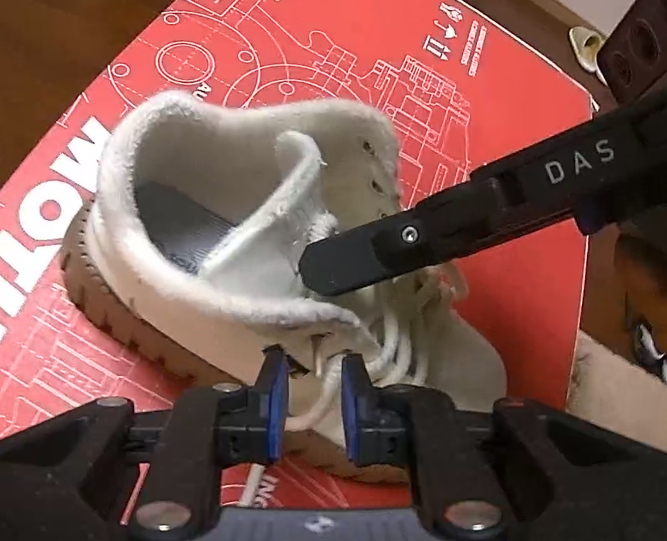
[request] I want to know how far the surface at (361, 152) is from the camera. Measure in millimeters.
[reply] I'd estimate 203 mm.
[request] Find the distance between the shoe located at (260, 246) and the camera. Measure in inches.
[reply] Depth: 7.0 in.
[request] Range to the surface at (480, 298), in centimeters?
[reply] I'd estimate 35.5 cm.
